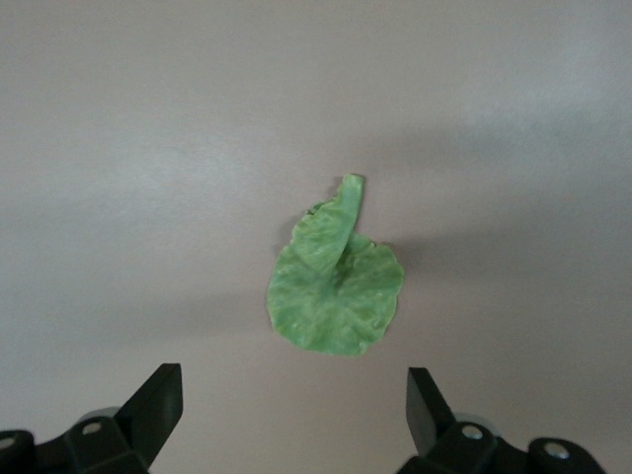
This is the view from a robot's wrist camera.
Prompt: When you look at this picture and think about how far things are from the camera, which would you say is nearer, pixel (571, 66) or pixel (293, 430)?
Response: Pixel (571, 66).

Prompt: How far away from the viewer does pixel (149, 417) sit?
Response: 12 centimetres.

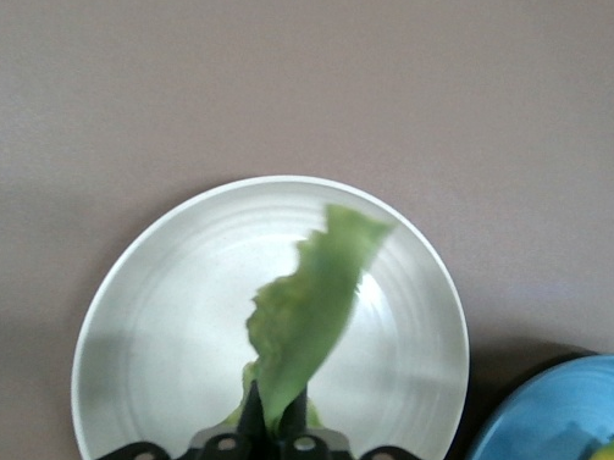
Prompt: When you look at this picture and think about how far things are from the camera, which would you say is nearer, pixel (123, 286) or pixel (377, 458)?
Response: Pixel (377, 458).

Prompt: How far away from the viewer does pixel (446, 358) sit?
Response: 25 centimetres.

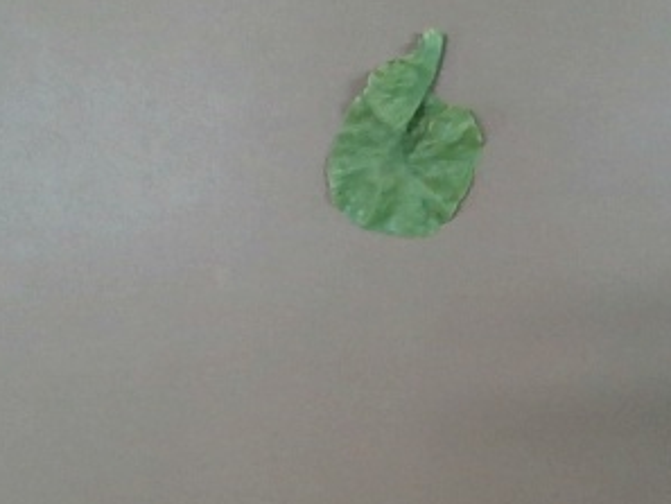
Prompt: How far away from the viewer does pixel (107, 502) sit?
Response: 66 centimetres.

